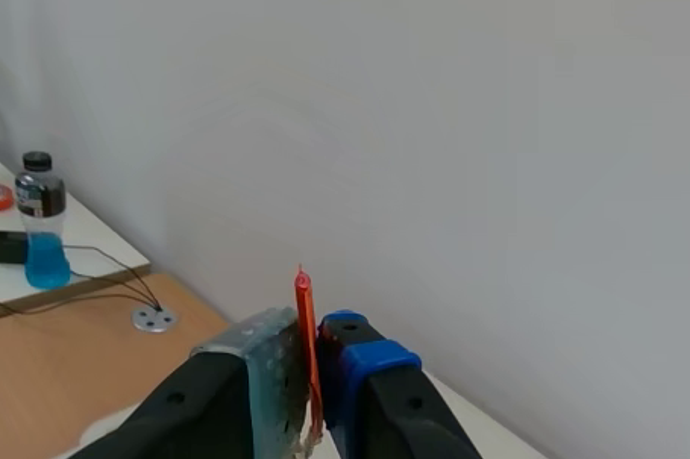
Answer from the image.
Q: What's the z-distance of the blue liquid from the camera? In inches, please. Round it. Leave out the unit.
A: 39
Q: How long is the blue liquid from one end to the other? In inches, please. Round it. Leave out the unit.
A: 4
